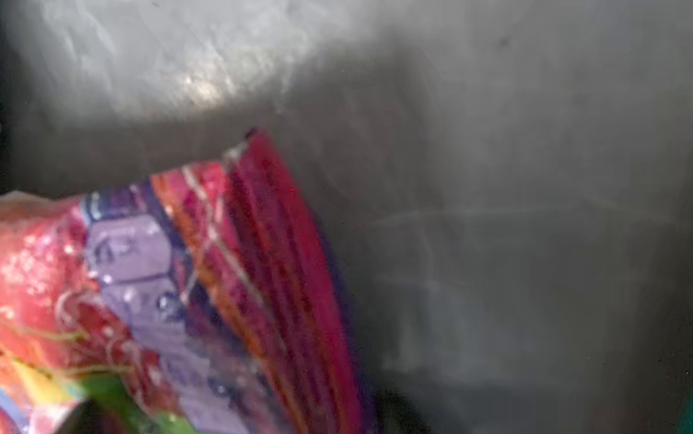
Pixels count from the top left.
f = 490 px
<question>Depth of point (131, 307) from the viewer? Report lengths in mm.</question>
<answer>70mm.</answer>
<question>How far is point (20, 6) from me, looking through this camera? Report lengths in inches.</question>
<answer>3.5in.</answer>
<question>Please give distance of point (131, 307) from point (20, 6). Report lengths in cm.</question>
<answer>7.0cm.</answer>
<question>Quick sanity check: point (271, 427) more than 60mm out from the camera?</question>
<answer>Yes.</answer>
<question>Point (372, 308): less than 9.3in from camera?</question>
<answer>Yes.</answer>
